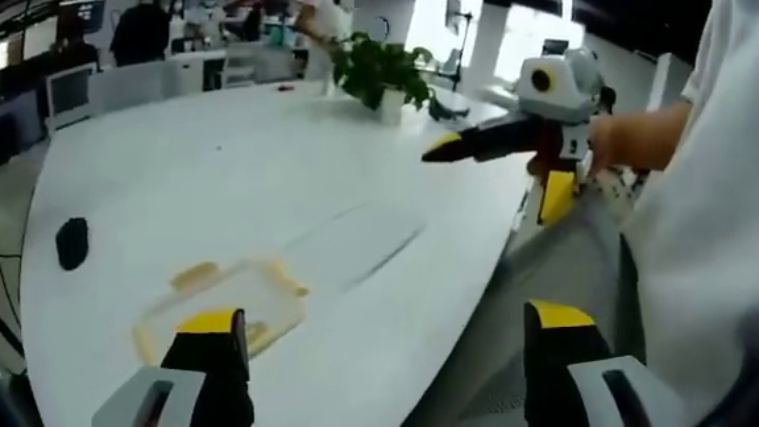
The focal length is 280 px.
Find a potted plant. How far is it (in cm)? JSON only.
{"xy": [377, 73], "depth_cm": 83.5}
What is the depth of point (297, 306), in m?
0.272
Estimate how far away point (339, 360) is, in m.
0.227
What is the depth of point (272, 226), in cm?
37.8
